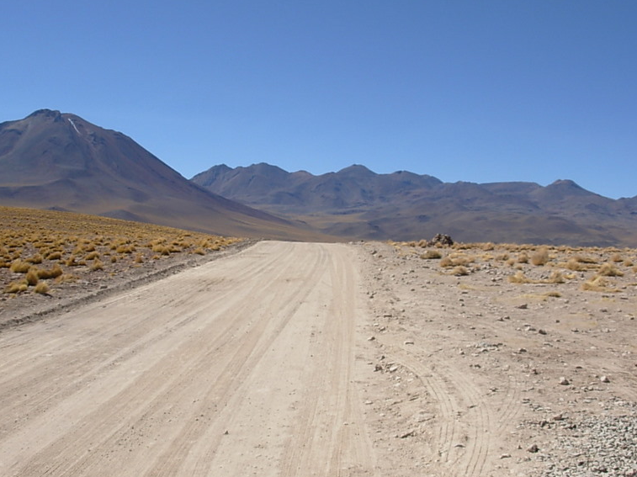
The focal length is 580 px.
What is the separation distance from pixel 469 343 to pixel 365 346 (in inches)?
68.0

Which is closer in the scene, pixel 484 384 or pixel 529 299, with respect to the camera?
pixel 484 384

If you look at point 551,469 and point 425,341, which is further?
point 425,341

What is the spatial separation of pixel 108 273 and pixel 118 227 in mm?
35697

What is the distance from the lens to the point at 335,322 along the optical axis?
11881 mm

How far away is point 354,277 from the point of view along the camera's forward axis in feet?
66.2

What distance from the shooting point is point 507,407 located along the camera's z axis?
21.2 feet

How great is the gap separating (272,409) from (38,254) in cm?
2019

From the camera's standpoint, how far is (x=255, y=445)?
229 inches

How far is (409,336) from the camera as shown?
10.4m

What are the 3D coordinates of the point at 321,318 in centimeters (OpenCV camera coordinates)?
(7, 170, 1234)

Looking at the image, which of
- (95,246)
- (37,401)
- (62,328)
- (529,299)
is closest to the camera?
(37,401)

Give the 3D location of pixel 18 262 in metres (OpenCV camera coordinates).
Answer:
(-10.63, 0.84, 20.54)

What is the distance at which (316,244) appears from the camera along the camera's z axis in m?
41.6

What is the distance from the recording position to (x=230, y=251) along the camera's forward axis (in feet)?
107

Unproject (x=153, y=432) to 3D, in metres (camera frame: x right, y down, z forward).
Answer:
(-1.74, 2.06, 6.14)

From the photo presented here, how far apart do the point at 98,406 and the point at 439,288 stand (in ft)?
37.9

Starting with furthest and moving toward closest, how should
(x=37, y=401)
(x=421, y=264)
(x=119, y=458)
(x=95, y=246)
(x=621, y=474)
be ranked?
1. (x=95, y=246)
2. (x=421, y=264)
3. (x=37, y=401)
4. (x=119, y=458)
5. (x=621, y=474)

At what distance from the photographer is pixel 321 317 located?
12.4 meters

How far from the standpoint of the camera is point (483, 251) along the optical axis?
34.1m

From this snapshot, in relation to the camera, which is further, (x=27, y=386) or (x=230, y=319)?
(x=230, y=319)

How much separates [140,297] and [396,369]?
8904mm

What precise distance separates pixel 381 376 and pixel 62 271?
15.1 metres
